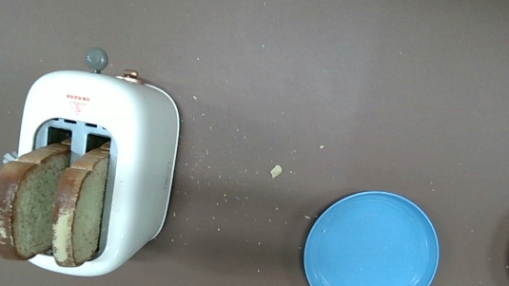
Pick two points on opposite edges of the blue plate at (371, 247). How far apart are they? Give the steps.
True size ≈ 19.6 cm
Edges: (304, 255), (438, 255)
Size in the image = 438 − 304 = 134 px
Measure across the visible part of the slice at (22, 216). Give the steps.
True size ≈ 10.6 cm
Edges: (13, 259), (37, 148)
Size in the image = √((37 − 13)² + (259 − 148)²) = 114 px
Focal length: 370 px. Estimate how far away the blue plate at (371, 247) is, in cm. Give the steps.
Depth = focal length × true size ÷ size in the image = 370 × 19.6 ÷ 134 = 54.1 cm
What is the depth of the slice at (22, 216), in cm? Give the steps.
Depth = focal length × true size ÷ size in the image = 370 × 10.6 ÷ 114 = 34.4 cm
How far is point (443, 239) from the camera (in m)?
0.56
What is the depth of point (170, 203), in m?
0.55
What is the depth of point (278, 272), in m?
0.57
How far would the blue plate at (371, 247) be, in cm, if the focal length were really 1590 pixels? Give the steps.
Depth = focal length × true size ÷ size in the image = 1590 × 19.6 ÷ 134 = 232.6 cm
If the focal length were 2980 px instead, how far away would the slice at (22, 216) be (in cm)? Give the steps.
Depth = focal length × true size ÷ size in the image = 2980 × 10.6 ÷ 114 = 277.1 cm
